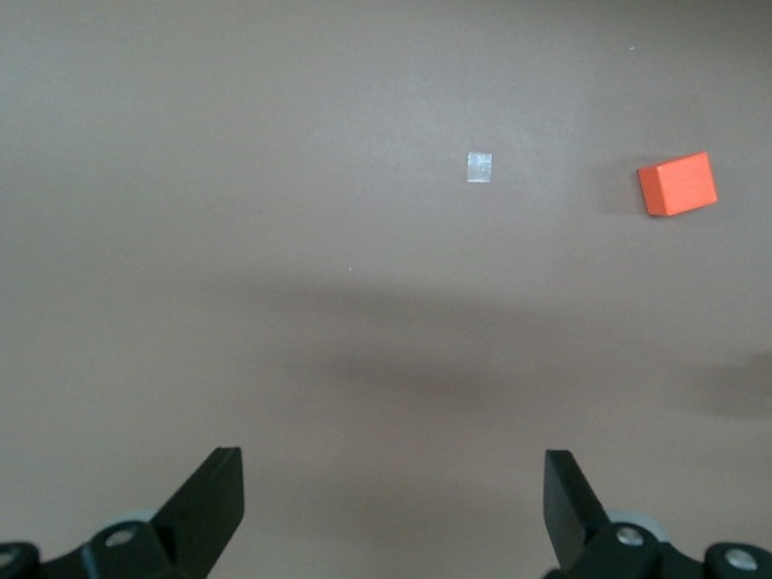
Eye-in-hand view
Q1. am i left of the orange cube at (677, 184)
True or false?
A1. true

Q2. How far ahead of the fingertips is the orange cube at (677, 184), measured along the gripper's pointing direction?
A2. approximately 0.332 m

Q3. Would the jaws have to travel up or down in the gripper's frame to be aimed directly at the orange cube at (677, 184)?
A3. up

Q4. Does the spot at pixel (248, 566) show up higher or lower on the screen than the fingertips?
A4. lower

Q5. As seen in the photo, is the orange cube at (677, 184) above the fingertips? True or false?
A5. true

